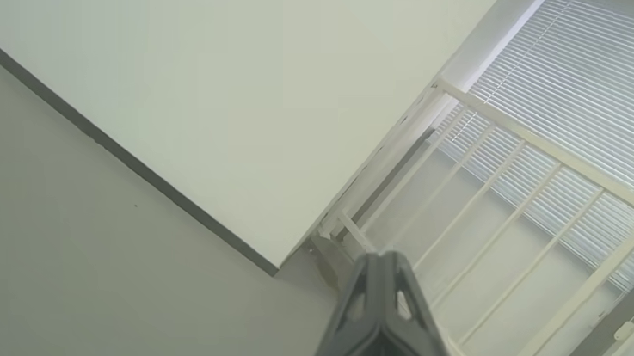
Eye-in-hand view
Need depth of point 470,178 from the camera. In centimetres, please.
Estimated at 150.0 centimetres.
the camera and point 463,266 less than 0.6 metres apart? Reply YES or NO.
NO.
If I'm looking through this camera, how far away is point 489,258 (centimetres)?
Close to 135.0 centimetres.
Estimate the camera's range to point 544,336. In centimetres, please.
The camera is 113.9 centimetres from point 544,336.
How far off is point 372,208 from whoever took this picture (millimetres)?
It's roughly 1747 millimetres from the lens.
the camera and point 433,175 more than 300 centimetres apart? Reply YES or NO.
NO.
